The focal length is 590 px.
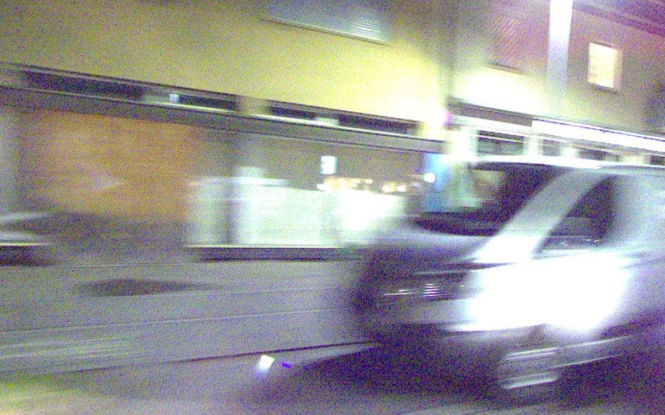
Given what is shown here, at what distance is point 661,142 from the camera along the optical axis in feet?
59.7

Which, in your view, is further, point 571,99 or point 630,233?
point 571,99

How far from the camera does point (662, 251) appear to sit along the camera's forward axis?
508 cm

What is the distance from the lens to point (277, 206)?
12.9 metres

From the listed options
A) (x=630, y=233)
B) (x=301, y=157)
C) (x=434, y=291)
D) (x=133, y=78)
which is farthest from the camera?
(x=301, y=157)

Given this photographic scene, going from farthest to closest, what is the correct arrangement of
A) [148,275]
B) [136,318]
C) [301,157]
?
1. [301,157]
2. [148,275]
3. [136,318]

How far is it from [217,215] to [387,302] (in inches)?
316

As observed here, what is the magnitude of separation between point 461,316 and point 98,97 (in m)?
8.24

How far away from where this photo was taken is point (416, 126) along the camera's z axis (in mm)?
14249

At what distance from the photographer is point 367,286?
4777 mm

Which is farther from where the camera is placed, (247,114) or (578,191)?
(247,114)

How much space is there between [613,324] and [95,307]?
221 inches

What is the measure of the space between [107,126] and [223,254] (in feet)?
9.96

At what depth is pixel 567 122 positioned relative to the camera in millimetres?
16129

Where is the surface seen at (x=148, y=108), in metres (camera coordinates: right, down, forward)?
(-3.23, -1.68, 10.67)

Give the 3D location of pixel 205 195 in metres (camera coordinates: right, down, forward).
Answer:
(-2.57, -0.23, 12.22)

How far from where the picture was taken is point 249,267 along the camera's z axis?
10585 millimetres

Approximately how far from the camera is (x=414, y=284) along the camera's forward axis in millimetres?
4465

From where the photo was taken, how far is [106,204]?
1045cm

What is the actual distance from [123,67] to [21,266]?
3828mm

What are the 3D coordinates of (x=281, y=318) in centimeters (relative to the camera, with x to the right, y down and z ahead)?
(-58, 123, 680)

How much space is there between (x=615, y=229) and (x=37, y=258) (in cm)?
890

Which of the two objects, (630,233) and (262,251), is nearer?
(630,233)
